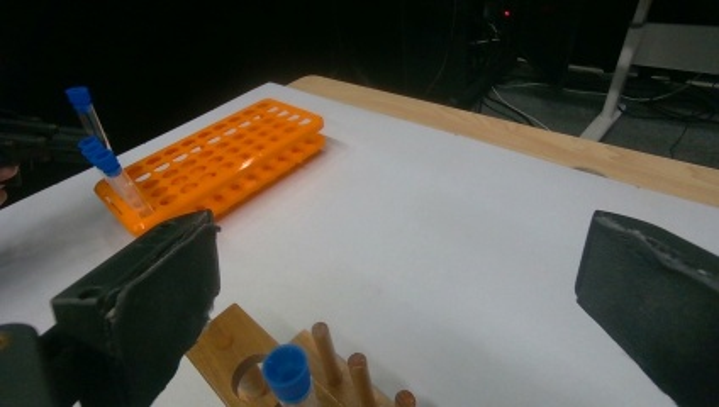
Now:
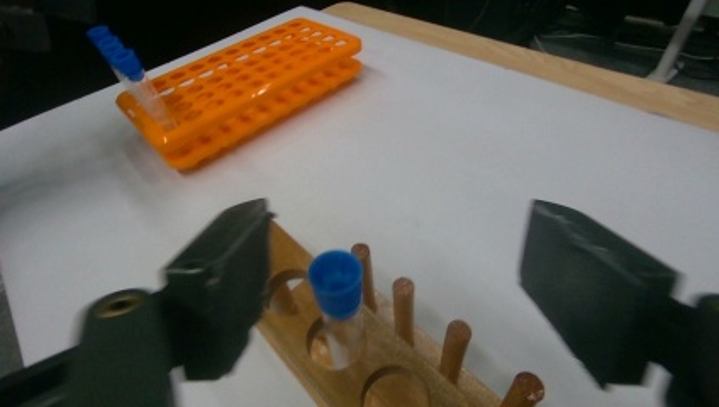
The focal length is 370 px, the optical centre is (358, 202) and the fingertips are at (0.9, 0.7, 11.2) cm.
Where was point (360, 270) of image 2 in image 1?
[307, 360]
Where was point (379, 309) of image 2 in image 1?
[344, 379]
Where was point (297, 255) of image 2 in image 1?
[261, 339]
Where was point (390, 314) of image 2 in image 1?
[350, 387]
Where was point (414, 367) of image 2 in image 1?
out of view
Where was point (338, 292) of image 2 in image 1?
[289, 382]
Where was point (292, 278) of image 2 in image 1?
[259, 362]
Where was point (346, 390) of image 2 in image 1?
out of view
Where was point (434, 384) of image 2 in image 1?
out of view
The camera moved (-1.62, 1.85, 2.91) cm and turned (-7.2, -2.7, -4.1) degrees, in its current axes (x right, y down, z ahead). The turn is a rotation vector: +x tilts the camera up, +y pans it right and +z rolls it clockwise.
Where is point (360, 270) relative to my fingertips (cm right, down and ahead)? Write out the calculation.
Match in image 1: (307, 360)
Lens distortion: small
Without the rotation = (307, 360) rotated by (7.2, 2.7, 4.1) degrees = (317, 304)
Parallax in x = 317 - 360 = -43 px
Pixels from centre = 317 - 358 = -41 px
Depth = (focal length * move right - pixels from centre * move ahead) / parallax = (370 * (-1.62) - (-41) * 2.91) / (-43) = (-599.4 - (-119.31)) / (-43) = -480.09 / (-43) = 11.2 cm
Right of the camera = (x - centre x) * depth / focal length = (360 - 358) * 11.2 / 370 = 0.1 cm
Down from the camera = (y - centre y) * depth / focal length = (270 - 202) * 11.2 / 370 = 2.1 cm
Offset = (right, down, depth) - fingertips = (0.1, 2.1, 11.2) - (0.9, 0.7, 11.2) = (-0.8, 1.4, 0.0) cm
Between the fingers? maybe
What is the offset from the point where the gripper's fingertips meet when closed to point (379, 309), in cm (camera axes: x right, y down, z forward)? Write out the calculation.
Match in image 1: (344, 379)
Lens distortion: small
Without the rotation = (344, 379) rotated by (7.2, 2.7, 4.1) degrees = (351, 324)
Parallax in x = 351 - 379 = -28 px
Pixels from centre = 351 - 358 = -7 px
Depth = (focal length * move right - pixels from centre * move ahead) / parallax = (370 * (-1.62) - (-7) * 2.91) / (-28) = (-599.4 - (-20.37)) / (-28) = -579.03 / (-28) = 20.7 cm
Right of the camera = (x - centre x) * depth / focal length = (379 - 358) * 20.7 / 370 = 1.2 cm
Down from the camera = (y - centre y) * depth / focal length = (309 - 202) * 20.7 / 370 = 6.0 cm
Offset = (right, down, depth) - fingertips = (1.2, 6.0, 20.7) - (0.9, 0.7, 11.2) = (0.3, 5.3, 9.5) cm
Between the fingers? no
